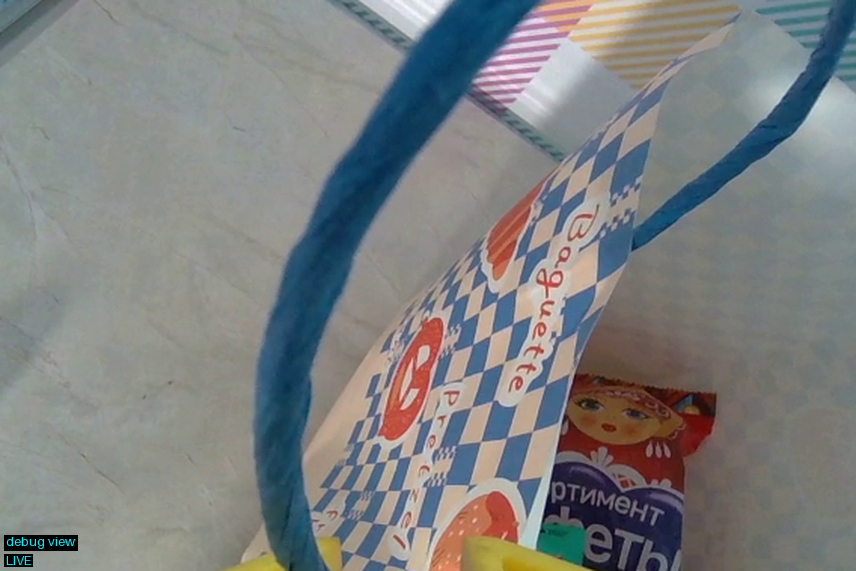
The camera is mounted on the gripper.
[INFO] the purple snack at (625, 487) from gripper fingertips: 20.7 cm
